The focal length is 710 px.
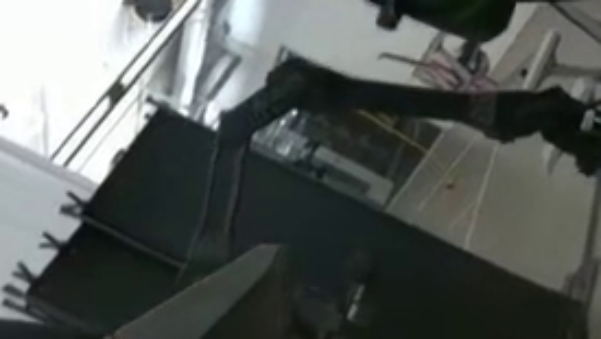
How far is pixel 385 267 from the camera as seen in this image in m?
2.499

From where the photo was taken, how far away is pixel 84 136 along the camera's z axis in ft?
12.940

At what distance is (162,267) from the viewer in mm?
2328

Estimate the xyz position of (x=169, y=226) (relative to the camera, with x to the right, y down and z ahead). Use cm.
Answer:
(-40.1, 17.8, 231.9)

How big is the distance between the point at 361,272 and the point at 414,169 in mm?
2833

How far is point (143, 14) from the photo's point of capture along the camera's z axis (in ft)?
15.723

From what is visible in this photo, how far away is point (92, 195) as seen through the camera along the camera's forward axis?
2445 mm

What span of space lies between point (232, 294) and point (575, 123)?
80.6 cm

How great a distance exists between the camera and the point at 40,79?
13.651ft

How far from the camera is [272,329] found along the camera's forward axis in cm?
9.6

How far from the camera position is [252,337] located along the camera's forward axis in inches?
3.48

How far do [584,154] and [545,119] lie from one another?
72 mm

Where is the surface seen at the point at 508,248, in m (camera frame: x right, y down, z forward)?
(1.136, 0.431, 3.752)

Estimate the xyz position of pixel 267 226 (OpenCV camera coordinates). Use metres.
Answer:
(-0.104, 0.199, 2.531)

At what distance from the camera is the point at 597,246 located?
2.727 m
